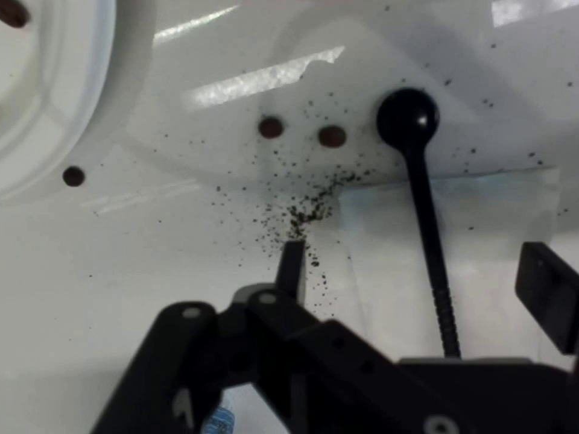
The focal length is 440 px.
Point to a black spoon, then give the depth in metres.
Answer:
[426,211], 0.166 metres

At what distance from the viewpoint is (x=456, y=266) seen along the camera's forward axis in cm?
18.2

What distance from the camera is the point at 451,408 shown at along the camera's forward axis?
7.1 cm

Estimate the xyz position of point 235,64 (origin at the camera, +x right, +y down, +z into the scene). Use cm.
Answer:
(-1.8, -5.3, 15.5)

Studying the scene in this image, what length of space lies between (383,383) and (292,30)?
0.373ft

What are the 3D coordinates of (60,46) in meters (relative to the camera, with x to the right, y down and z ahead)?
(-0.071, -0.053, 0.145)

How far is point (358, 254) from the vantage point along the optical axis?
7.41 inches

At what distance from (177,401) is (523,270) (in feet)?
0.41

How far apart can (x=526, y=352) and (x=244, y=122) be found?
167mm

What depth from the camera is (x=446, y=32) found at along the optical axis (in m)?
0.14

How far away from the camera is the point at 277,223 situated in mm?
188

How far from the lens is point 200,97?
0.16m

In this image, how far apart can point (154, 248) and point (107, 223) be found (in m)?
0.02

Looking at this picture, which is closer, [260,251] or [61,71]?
[61,71]

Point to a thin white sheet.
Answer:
[499,241]

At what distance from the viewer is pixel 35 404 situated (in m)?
0.30

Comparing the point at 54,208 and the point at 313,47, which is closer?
the point at 313,47

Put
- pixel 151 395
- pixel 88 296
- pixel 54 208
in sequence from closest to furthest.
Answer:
pixel 151 395 < pixel 54 208 < pixel 88 296

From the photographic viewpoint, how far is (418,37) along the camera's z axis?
139 millimetres
